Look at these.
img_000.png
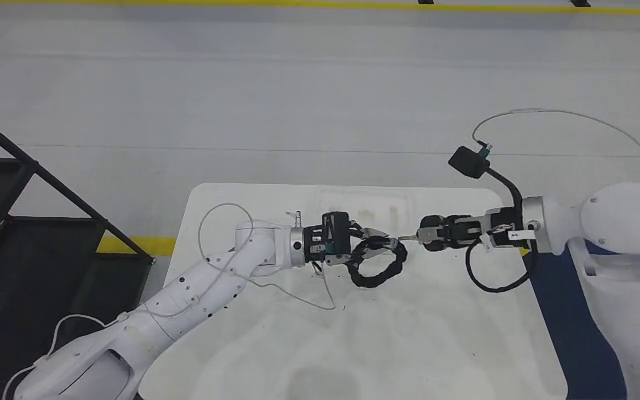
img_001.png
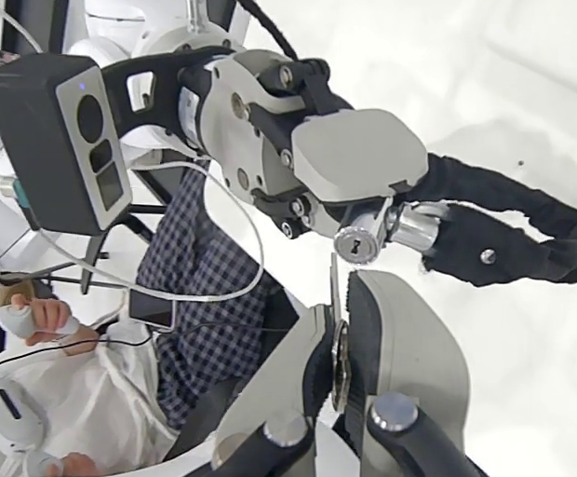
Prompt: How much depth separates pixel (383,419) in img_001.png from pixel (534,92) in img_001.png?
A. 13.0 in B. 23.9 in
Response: A

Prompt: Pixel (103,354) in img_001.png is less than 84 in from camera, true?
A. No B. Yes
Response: B

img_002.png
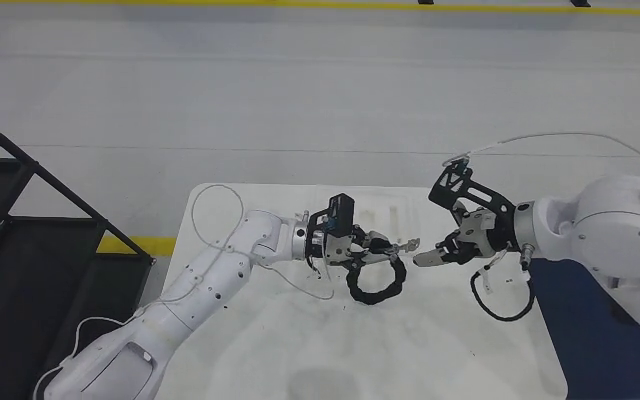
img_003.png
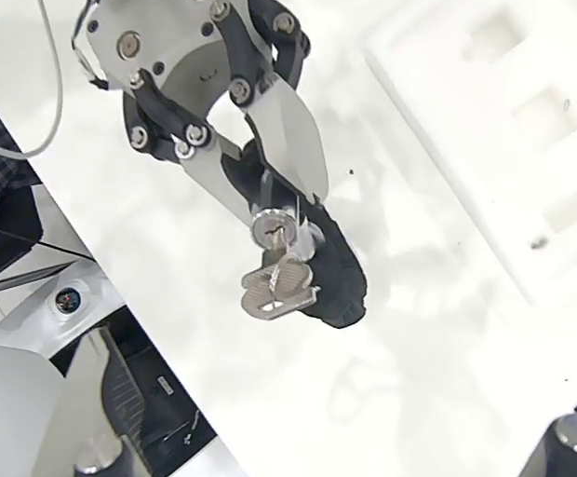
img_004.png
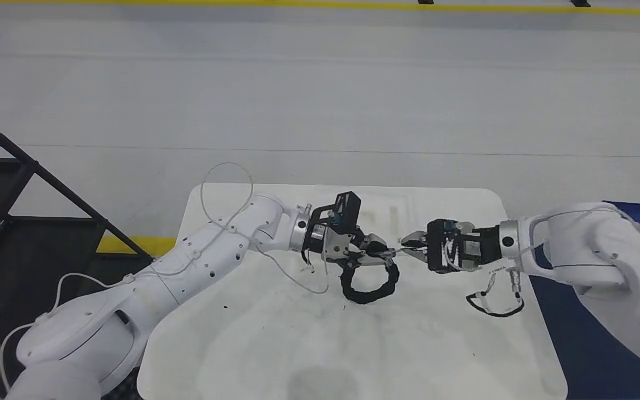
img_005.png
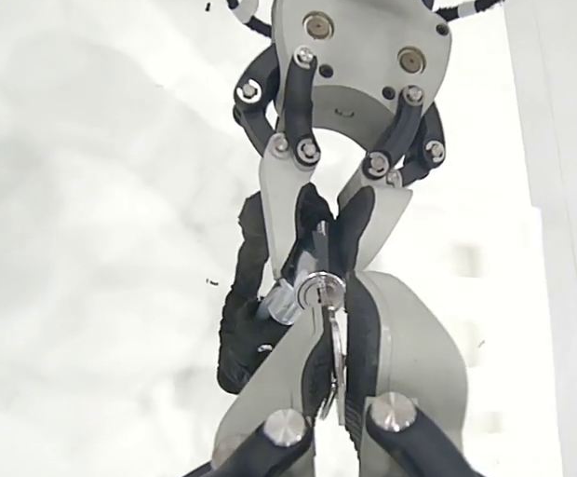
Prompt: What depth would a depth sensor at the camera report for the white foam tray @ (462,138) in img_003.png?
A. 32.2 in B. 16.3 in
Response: B

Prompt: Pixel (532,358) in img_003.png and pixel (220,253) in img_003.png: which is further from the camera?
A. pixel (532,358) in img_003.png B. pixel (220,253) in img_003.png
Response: B

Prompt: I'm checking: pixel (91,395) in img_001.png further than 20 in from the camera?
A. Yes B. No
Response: A

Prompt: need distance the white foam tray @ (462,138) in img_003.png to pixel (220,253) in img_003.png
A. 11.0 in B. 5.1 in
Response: A

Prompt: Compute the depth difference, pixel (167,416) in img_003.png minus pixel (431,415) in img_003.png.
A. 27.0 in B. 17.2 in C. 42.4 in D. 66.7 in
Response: B

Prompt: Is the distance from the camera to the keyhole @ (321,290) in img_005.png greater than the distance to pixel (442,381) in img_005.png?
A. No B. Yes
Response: B

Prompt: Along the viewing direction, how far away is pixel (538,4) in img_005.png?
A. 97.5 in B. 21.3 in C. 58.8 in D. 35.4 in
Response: C

